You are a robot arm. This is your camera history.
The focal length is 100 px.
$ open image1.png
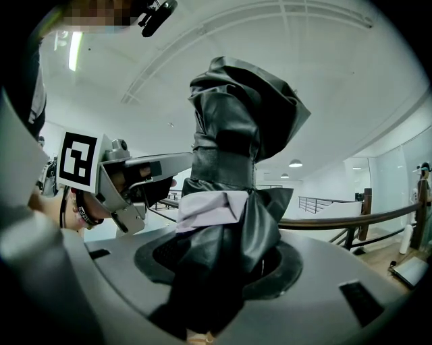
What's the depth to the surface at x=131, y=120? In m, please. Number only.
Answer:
2.27
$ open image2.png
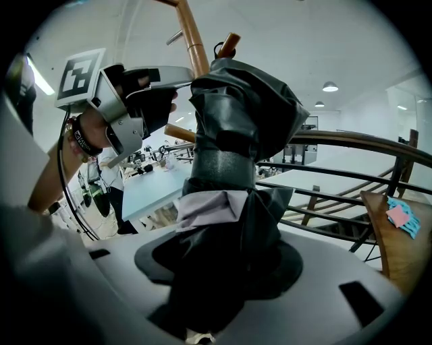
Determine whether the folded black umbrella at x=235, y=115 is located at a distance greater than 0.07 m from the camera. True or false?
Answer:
true
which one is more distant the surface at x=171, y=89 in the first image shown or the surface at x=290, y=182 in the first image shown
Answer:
surface at x=290, y=182 in the first image shown
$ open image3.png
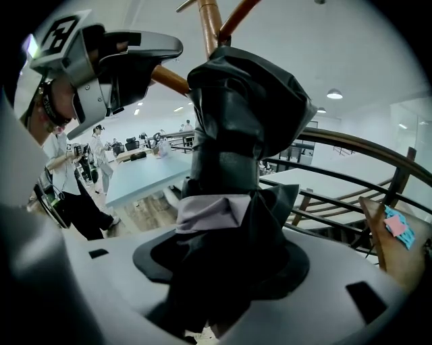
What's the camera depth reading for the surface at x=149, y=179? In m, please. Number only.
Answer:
0.60
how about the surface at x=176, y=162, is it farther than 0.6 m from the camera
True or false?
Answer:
true
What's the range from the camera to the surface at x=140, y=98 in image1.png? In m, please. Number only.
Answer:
1.92
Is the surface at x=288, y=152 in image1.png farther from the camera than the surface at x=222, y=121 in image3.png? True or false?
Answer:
true
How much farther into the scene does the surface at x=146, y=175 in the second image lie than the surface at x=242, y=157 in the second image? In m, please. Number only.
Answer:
1.11
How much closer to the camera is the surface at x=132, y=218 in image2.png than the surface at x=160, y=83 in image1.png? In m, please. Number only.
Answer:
1.21
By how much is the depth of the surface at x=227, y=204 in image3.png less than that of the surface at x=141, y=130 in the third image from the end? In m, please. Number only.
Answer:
2.56
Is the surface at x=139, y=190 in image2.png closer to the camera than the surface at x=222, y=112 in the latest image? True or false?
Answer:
false
